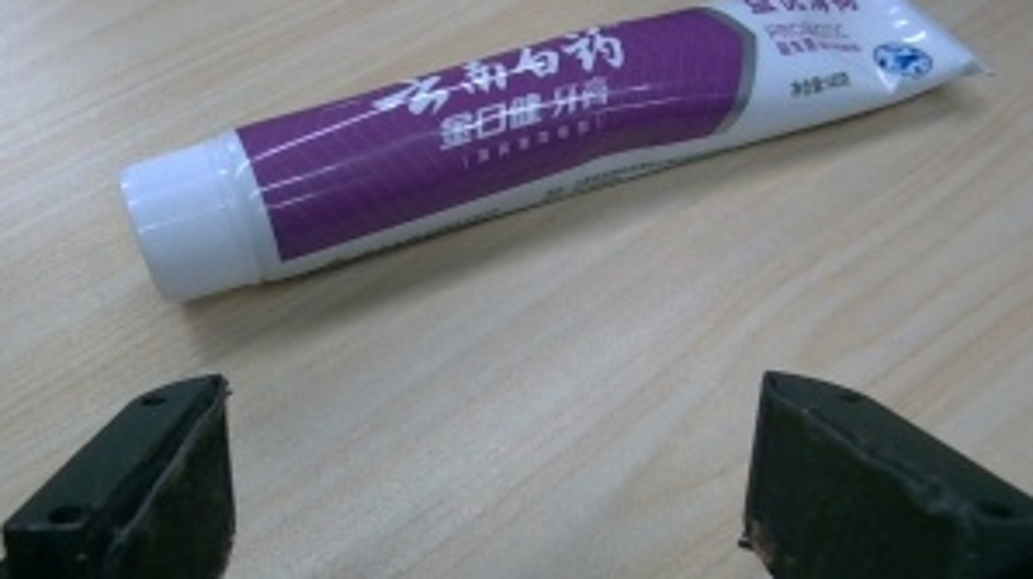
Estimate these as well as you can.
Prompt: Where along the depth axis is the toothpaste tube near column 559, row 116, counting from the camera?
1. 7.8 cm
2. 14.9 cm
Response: 2

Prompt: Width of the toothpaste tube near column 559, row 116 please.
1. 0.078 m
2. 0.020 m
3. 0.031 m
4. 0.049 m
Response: 3

